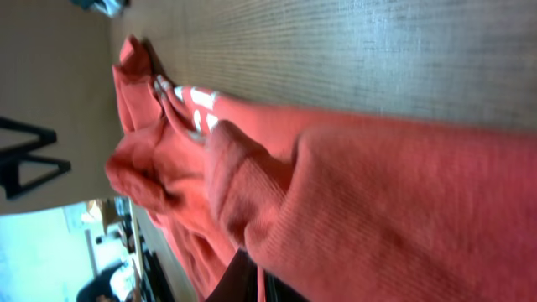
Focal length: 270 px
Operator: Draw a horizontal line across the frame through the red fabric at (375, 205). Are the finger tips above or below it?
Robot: The finger tips appear below the red fabric at (375, 205) in the frame.
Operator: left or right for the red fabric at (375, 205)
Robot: Going by the photo, right.
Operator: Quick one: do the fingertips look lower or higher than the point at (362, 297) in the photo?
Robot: In the photo, the fingertips appear higher than the point at (362, 297).
